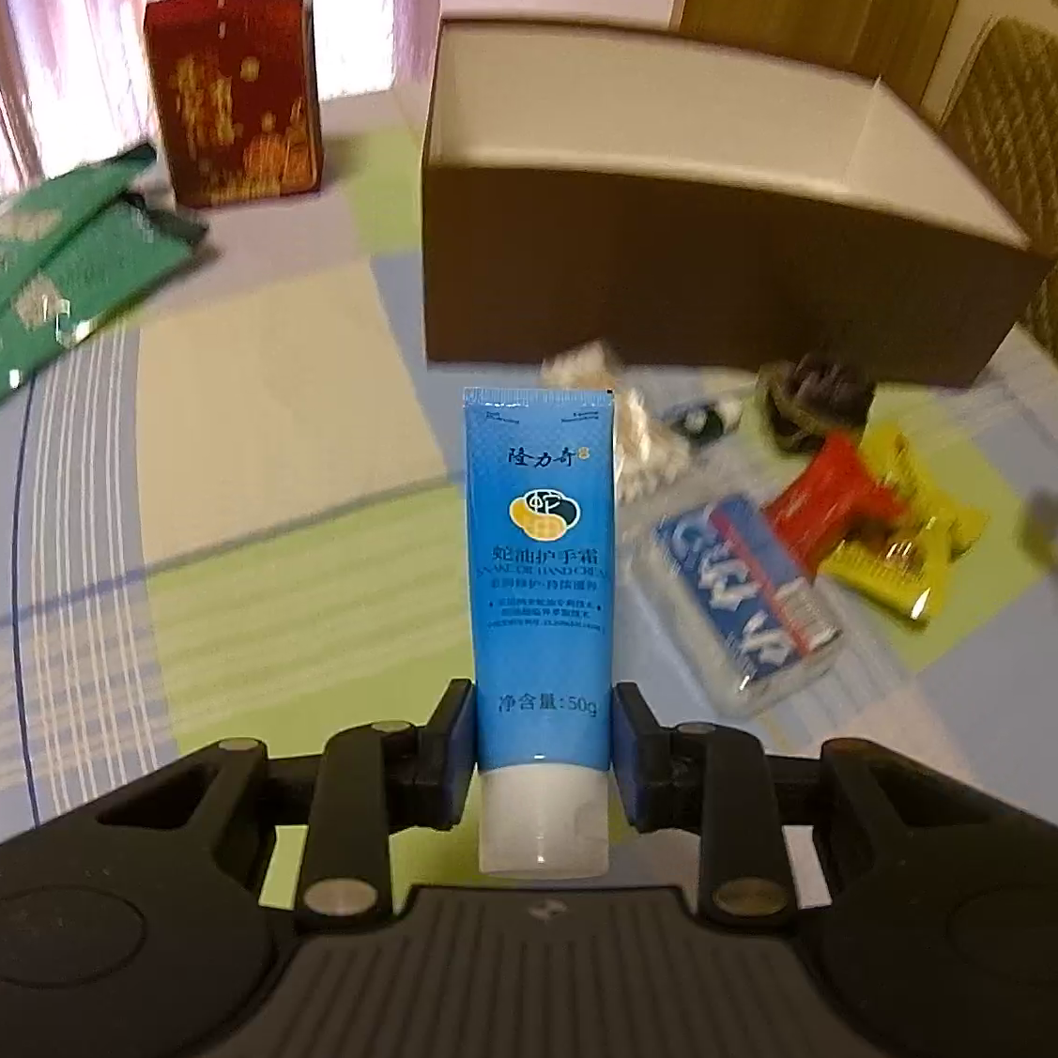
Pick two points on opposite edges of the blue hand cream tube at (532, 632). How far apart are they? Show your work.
Real size ≈ 2.9 cm
Edges: (472, 633), (611, 631)
Size in pixels = sqrt((611 - 472)^2 + (633 - 631)^2) = 139 px
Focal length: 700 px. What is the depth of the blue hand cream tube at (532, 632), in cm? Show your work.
Distance from the camera = focal length * real size / size in pixels = 700 * 2.9 / 139 = 14.6 cm
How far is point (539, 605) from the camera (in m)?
0.143
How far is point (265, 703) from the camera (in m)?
0.246
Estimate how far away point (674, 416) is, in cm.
34.6
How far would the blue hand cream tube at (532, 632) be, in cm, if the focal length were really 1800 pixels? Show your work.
Distance from the camera = focal length * real size / size in pixels = 1800 * 2.9 / 139 = 37.6 cm
